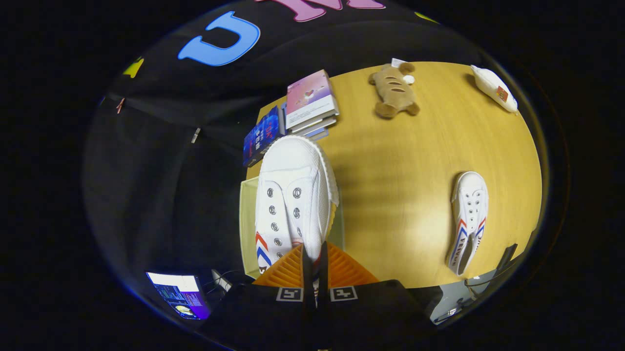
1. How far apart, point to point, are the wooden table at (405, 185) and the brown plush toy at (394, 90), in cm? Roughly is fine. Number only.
28
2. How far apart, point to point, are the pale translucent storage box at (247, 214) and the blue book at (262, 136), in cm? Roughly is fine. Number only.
35
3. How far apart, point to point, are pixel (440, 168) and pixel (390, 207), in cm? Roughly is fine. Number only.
16
